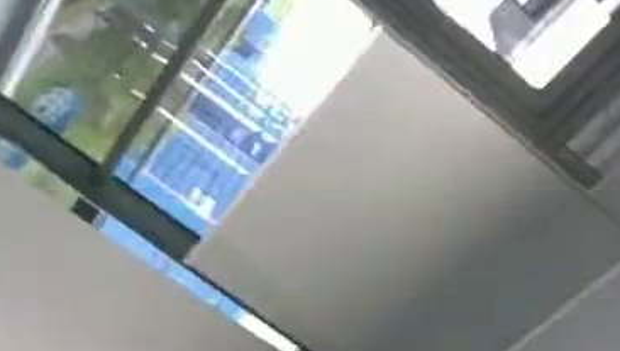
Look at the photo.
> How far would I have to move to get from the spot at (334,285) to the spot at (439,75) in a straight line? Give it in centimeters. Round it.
Taking depth into account, the spot at (334,285) and the spot at (439,75) are 95 cm apart.
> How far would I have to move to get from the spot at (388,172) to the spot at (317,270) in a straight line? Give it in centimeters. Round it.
Taking depth into account, the spot at (388,172) and the spot at (317,270) are 52 cm apart.
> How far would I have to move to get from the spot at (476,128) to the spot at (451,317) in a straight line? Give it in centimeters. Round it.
Taking depth into account, the spot at (476,128) and the spot at (451,317) are 82 cm apart.
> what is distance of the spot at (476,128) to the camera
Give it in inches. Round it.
Looking through the camera, the spot at (476,128) is about 107 in away.
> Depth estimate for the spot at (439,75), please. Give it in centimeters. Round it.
The spot at (439,75) appears at a camera distance of 266 cm.
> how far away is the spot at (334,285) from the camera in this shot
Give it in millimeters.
The spot at (334,285) sits 3020 mm from the camera.
